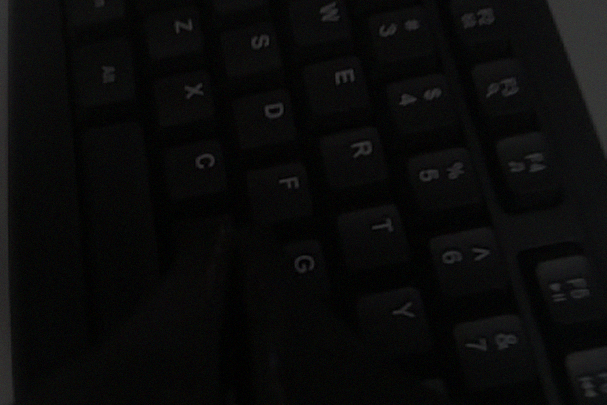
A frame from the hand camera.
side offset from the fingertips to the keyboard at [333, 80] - Right by 1.0 inches
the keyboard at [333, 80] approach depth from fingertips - 2.3 inches
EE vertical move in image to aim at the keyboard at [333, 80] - Up
